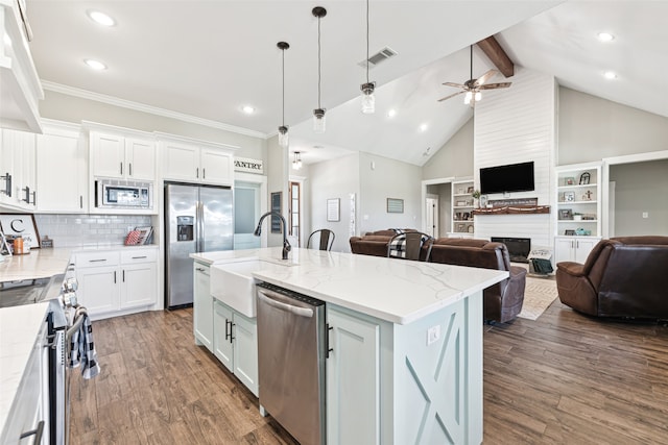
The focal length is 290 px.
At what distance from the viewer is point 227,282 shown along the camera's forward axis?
2.05 meters

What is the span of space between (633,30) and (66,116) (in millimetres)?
7139

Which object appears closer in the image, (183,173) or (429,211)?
(183,173)

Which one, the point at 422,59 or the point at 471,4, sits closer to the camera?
the point at 471,4

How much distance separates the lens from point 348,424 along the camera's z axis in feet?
4.05

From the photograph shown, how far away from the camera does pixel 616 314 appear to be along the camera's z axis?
3221 mm

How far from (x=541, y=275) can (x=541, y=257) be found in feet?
1.65

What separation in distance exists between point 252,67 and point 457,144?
7832 millimetres

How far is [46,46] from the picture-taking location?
2.71 m

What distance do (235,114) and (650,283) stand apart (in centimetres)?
552

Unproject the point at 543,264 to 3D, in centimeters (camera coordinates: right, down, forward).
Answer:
(439, 88, 609)

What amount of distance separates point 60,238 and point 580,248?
905 cm

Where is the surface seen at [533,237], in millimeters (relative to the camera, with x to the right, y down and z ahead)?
(4687, 343, 6809)

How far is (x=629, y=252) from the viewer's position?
306 cm

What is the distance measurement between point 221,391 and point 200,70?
10.4 feet

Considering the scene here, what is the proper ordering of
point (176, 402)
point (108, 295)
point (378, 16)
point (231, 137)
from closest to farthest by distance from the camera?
1. point (176, 402)
2. point (378, 16)
3. point (108, 295)
4. point (231, 137)

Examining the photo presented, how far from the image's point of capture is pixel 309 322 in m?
1.36

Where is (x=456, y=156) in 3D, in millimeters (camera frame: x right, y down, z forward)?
(3913, -2098, 9266)

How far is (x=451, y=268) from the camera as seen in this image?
6.30 ft

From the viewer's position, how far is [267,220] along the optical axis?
5504 mm

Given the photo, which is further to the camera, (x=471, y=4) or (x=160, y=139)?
(x=160, y=139)

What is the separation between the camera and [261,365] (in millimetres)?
1755

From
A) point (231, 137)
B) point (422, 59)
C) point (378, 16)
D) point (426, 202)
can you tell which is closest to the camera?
point (378, 16)
